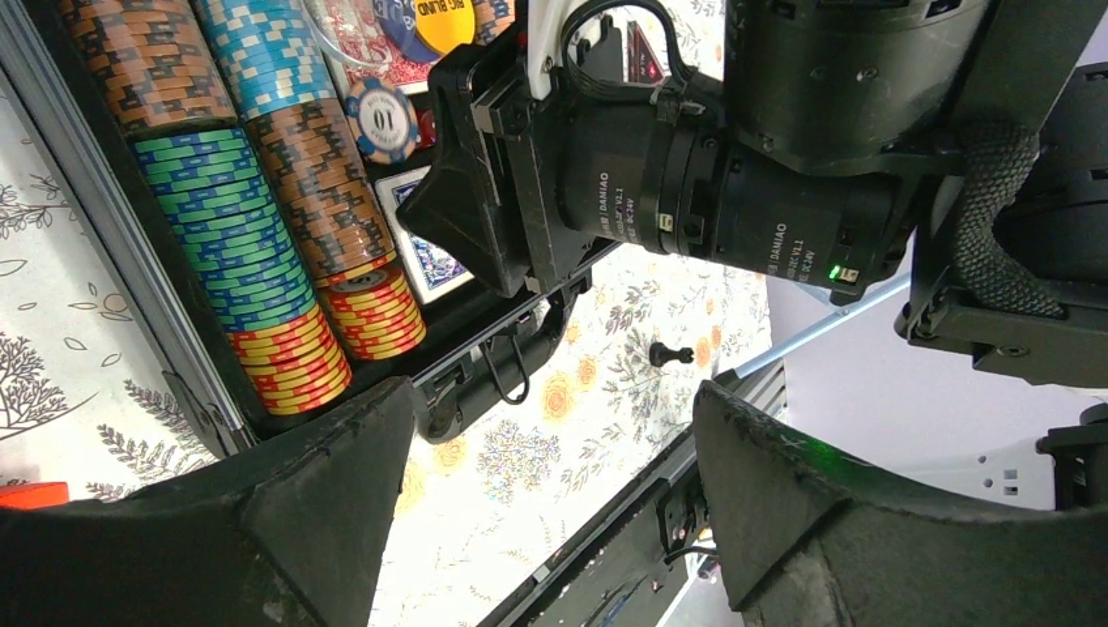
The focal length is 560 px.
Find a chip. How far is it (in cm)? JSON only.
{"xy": [379, 105], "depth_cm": 27.1}
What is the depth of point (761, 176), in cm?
16.4
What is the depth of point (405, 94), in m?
0.284
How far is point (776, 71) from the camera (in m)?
0.126
